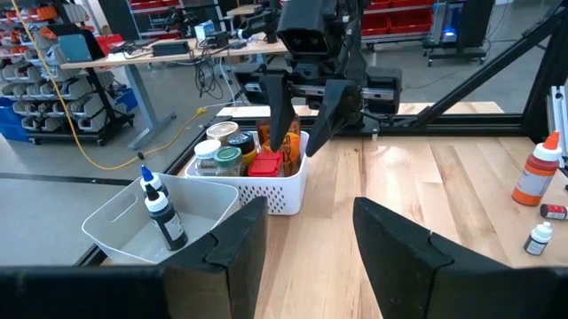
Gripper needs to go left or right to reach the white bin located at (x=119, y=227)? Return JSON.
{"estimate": "left"}
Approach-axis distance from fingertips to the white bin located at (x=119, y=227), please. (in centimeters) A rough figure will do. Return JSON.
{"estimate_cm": 28}
